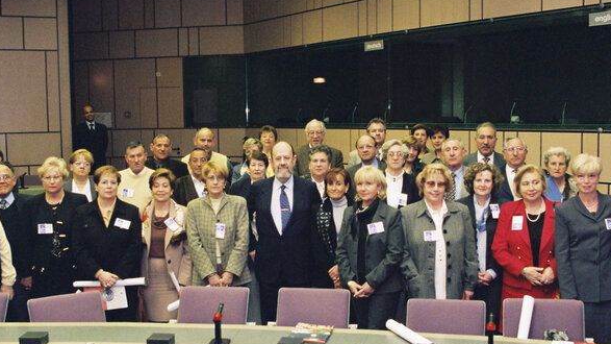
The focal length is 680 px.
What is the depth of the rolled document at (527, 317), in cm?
329.7
